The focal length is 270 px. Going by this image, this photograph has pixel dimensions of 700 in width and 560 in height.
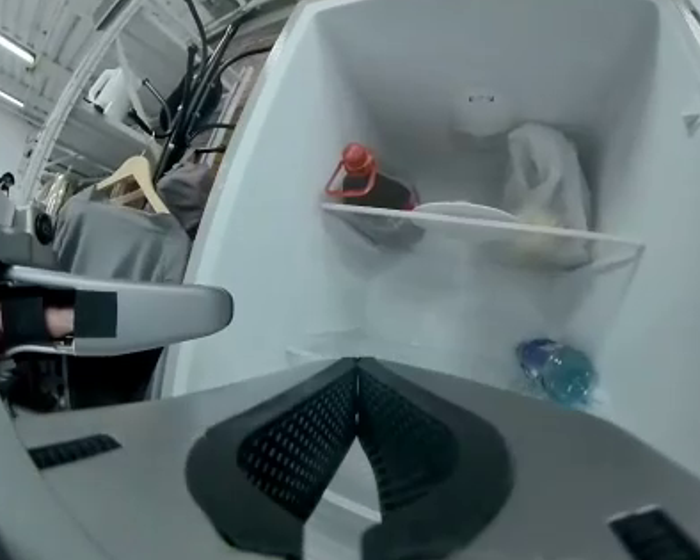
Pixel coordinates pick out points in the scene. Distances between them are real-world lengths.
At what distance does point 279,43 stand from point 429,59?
202mm

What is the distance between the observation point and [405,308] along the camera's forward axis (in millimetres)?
590

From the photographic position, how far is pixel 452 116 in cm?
37.9

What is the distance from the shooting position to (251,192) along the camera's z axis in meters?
0.26

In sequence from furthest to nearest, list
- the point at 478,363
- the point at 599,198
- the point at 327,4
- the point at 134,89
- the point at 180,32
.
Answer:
the point at 180,32, the point at 134,89, the point at 478,363, the point at 599,198, the point at 327,4

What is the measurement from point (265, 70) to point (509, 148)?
387 millimetres

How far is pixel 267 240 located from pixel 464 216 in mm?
230

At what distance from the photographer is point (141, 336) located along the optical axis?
0.10m

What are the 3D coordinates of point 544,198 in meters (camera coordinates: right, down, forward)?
(0.296, -0.115, 0.337)

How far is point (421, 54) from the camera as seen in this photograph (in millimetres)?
273

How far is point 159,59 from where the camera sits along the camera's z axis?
2.596 feet

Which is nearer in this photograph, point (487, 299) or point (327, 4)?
point (327, 4)

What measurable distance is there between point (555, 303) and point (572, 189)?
0.803 ft

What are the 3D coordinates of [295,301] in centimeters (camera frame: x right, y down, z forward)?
(-7.4, 3.0, 36.7)

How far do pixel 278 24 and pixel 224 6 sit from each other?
0.45 meters

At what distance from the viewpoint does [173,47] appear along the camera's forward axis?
0.73m

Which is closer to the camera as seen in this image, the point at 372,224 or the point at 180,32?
the point at 372,224

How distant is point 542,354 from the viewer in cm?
34.5

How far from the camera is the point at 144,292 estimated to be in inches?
3.82

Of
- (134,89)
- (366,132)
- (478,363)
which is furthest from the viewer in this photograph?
(134,89)

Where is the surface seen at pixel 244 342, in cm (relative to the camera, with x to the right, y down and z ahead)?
(-11.8, 7.2, 29.3)

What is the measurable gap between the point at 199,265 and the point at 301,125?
7.99 inches

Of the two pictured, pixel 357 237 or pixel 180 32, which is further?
pixel 180 32
